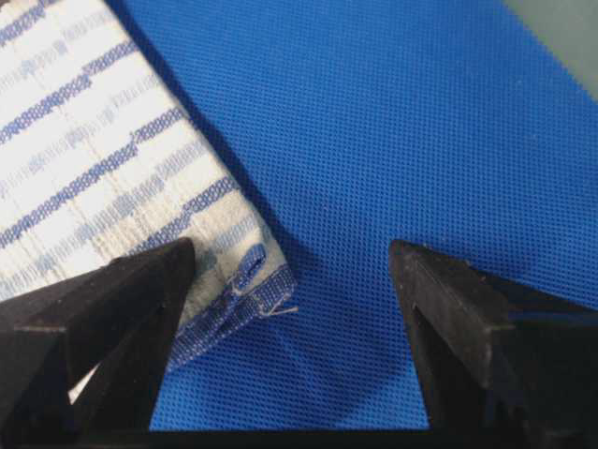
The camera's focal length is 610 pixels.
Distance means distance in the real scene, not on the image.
The spot at (38,287) from the spot at (207,291), distance?
=> 5.0 centimetres
Find the depth of the spot at (51,110).
=> 19.1 centimetres
What depth would a depth sensor at the camera report for the spot at (38,287)?
=> 17.6 centimetres
Find the depth of the spot at (155,186).
=> 18.4 centimetres
What distance is the spot at (425,334) from the camera at?
=> 14.0 centimetres
Is the spot at (149,64) at less than 10 centimetres from the camera? True or false?
=> false
How far are the spot at (197,415) and the spot at (425,334) from each other?
=> 7.0 centimetres
Let me check the distance from the spot at (149,64) to the spot at (51,110).
=> 3.4 centimetres
